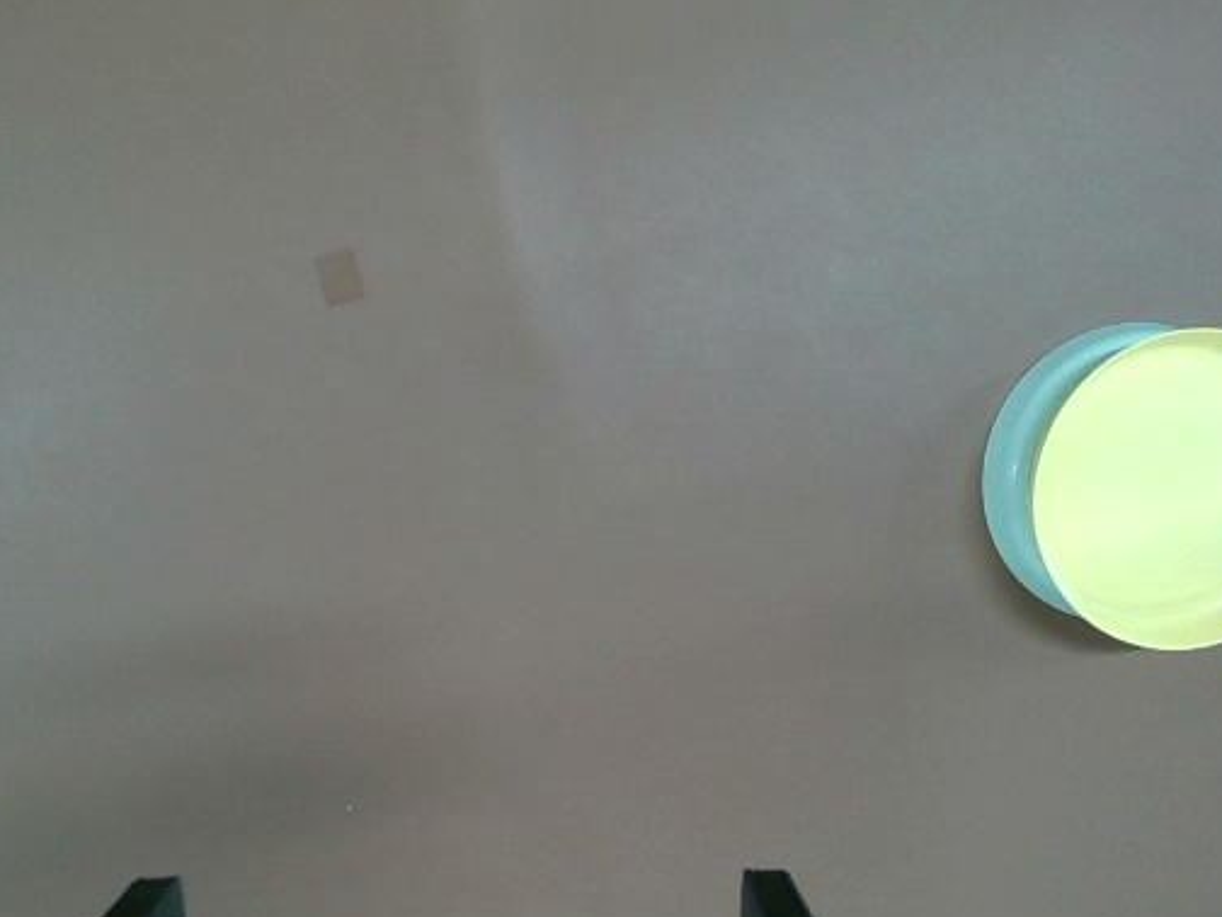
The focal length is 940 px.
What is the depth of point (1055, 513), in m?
0.56
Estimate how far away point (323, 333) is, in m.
0.55
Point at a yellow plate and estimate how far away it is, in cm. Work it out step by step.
Pixel: (1162, 488)
Opposite edges: (1163, 335), (1163, 648)
Apparent size = 648 − 335 = 313 px
Physical size ≈ 18.2 cm
Depth = focal length × physical size ÷ apparent size = 940 × 18.2 ÷ 313 = 54.7 cm
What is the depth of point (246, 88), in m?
0.53
